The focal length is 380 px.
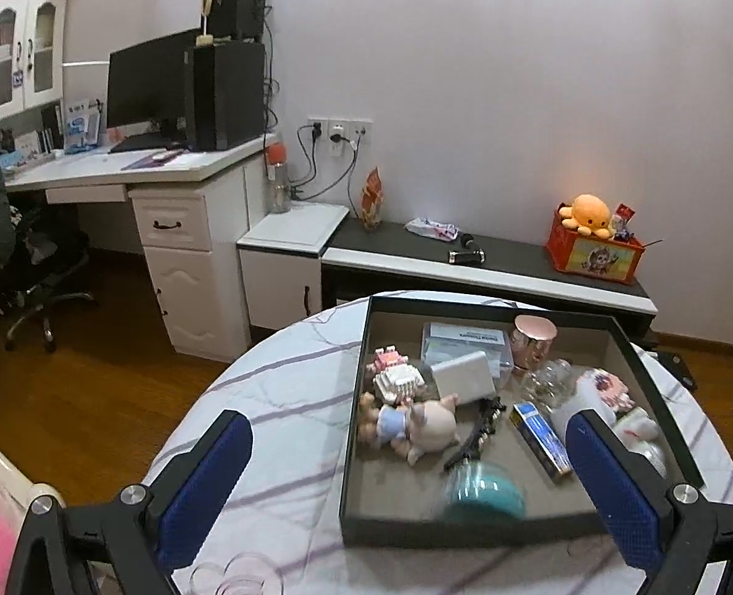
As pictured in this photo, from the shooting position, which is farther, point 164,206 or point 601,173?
point 601,173

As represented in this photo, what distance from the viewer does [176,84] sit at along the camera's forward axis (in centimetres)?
116.1

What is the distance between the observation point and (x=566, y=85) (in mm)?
1053

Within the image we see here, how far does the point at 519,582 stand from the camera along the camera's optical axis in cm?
19.1

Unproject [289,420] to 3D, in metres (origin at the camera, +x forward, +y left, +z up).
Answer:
(0.314, 0.069, -0.106)

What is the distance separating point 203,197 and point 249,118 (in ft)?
1.343

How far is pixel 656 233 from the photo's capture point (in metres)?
1.239

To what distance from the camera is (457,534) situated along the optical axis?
197mm

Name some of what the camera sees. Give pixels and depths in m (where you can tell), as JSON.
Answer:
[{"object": "pig doll", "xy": [415, 422], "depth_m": 0.276}, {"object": "white box", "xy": [463, 377], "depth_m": 0.316}, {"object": "teal bottle", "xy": [486, 493], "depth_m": 0.208}, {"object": "rose-lidded jar", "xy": [533, 338], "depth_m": 0.341}, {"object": "white desk", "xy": [168, 187], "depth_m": 0.983}, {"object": "clear glass bottle", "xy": [547, 382]}]

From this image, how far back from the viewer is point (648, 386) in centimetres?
28.3

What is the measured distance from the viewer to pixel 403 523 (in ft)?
0.626

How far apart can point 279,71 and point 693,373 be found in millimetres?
2264

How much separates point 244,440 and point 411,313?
0.296 m

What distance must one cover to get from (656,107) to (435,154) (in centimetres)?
90.1

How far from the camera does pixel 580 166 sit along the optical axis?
1.200 meters

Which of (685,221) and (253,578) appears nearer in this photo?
(253,578)

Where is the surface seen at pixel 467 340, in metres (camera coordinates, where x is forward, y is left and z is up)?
(0.363, -0.099, -0.042)

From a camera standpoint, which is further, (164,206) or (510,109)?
(510,109)
